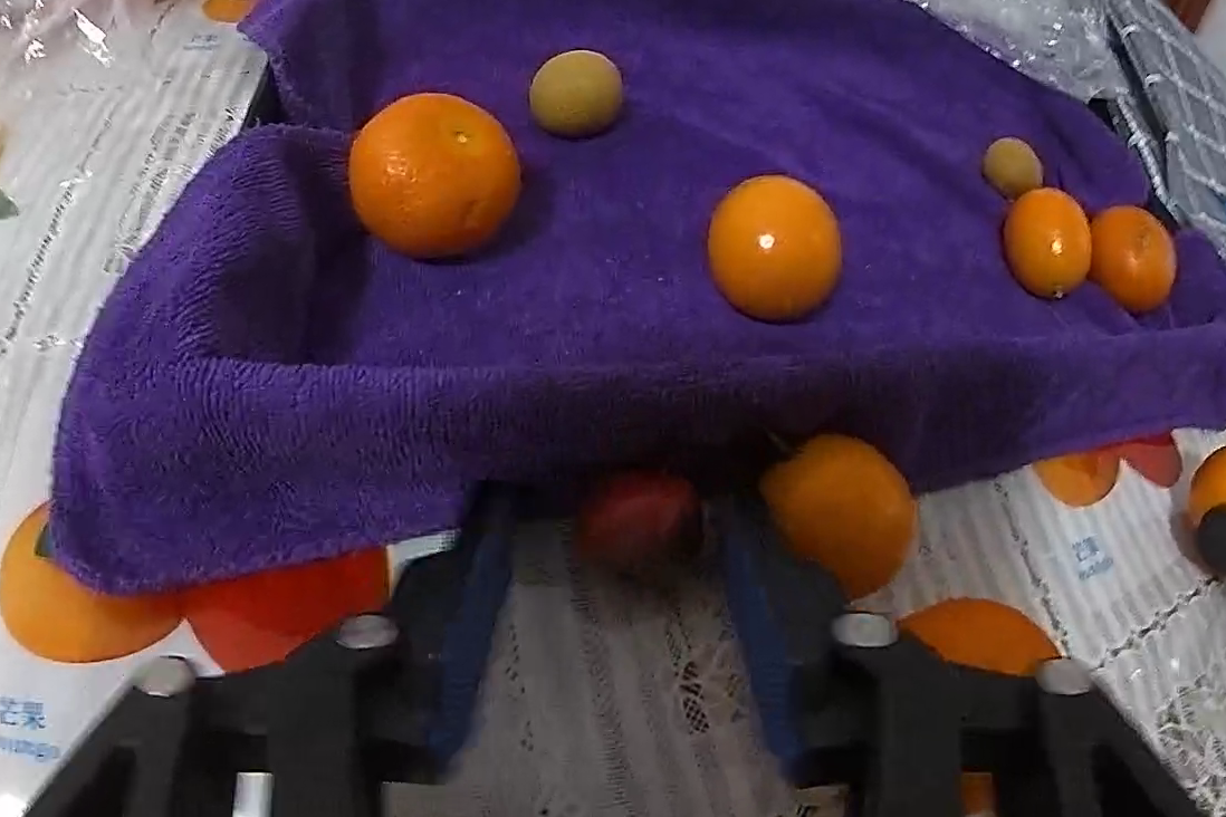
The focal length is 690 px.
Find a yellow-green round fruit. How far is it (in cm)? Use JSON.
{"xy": [577, 87], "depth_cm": 19.0}
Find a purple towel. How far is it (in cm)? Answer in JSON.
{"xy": [286, 390], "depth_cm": 9.5}
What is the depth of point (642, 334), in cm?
15.8
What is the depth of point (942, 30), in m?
0.275
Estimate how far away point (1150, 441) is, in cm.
17.6
